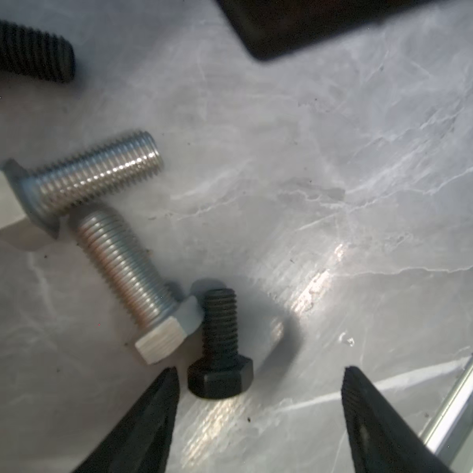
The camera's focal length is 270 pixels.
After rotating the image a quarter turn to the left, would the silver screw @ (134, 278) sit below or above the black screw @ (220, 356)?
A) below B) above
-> A) below
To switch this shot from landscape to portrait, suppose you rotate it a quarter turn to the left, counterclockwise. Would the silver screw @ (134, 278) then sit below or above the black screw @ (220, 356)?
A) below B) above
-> A) below
